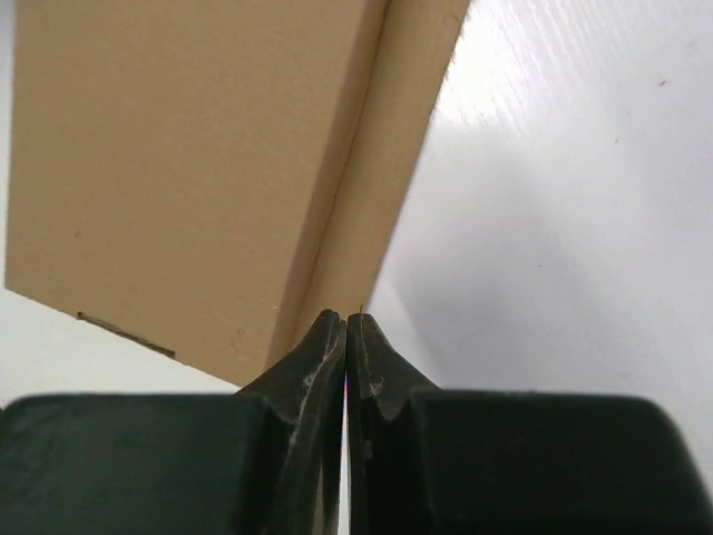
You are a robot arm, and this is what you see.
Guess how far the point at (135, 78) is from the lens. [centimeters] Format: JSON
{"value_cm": 15.6}
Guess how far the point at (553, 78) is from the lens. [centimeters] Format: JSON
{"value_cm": 15.5}
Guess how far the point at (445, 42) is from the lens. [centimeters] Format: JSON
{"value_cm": 15.9}
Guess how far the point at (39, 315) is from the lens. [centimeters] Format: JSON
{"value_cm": 23.9}
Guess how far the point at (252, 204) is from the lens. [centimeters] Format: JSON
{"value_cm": 16.0}
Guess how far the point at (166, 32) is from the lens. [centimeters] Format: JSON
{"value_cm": 14.9}
